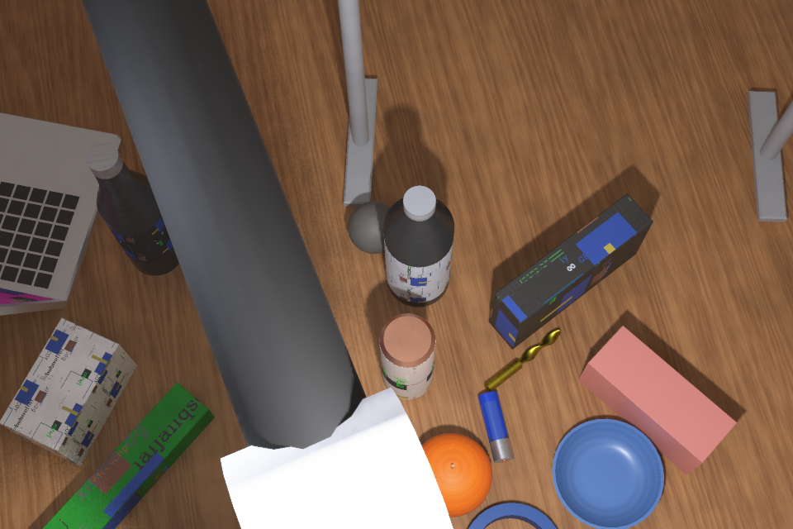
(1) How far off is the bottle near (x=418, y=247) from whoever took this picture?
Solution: About 1.029 metres from the camera.
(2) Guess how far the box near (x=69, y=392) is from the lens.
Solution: It's about 1.060 metres away.
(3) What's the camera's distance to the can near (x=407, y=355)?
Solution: The camera is 1.013 metres from the can near (x=407, y=355).
